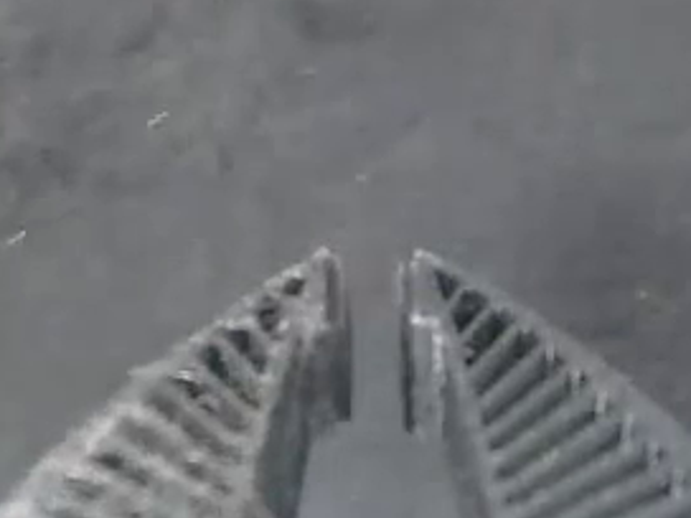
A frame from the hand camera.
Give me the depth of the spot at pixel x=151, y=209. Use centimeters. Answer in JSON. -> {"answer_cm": 17}
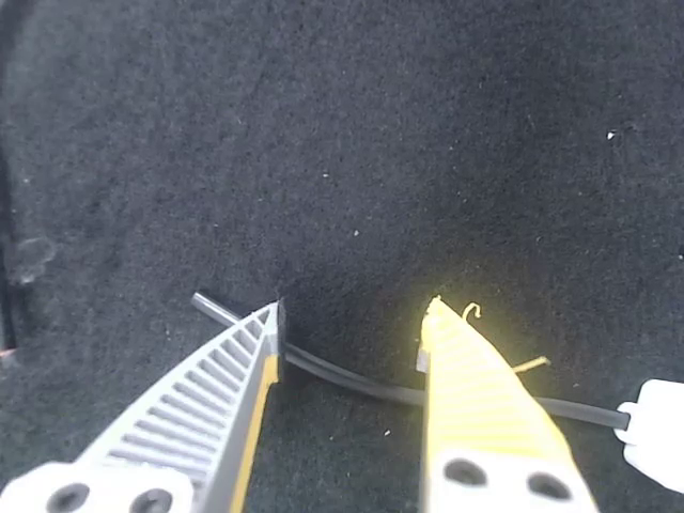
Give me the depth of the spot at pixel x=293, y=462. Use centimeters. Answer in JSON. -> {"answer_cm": 13}
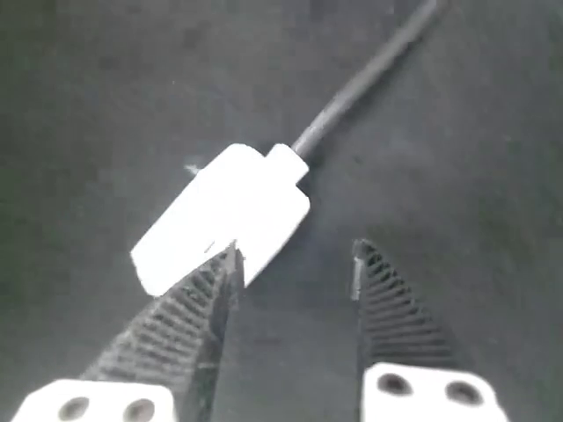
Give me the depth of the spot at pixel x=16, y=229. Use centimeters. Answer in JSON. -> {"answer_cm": 13}
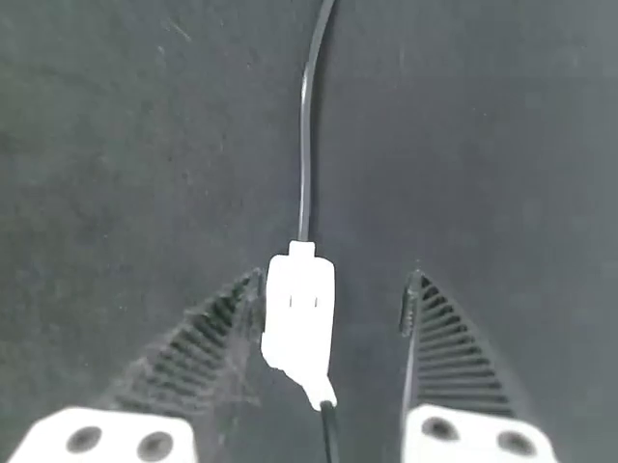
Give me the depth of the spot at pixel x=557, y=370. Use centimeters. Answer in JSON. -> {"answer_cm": 24}
